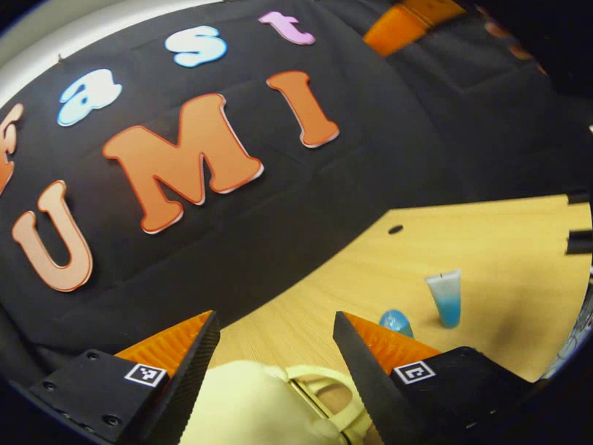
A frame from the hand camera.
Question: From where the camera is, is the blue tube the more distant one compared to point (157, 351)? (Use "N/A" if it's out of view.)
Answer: yes

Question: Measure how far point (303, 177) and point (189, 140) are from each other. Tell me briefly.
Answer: Looks like 37.9 centimeters.

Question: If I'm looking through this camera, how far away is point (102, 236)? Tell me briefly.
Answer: Looks like 50.1 centimeters.

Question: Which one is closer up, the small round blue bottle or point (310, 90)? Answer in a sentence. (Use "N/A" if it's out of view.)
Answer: It's the small round blue bottle.

